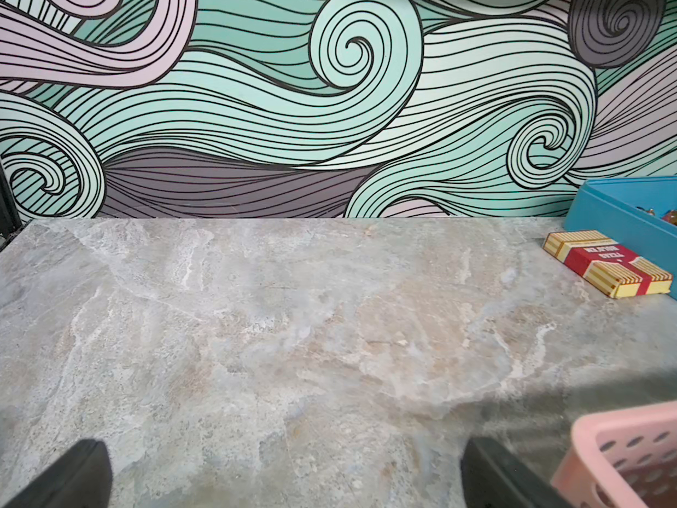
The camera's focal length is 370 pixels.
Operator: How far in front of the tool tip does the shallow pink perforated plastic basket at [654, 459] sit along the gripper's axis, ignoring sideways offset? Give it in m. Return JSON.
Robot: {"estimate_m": 0.053}
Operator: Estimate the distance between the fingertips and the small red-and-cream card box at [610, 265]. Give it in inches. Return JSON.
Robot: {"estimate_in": 17.6}
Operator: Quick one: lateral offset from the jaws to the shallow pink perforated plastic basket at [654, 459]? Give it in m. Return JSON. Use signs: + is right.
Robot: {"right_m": 0.179}
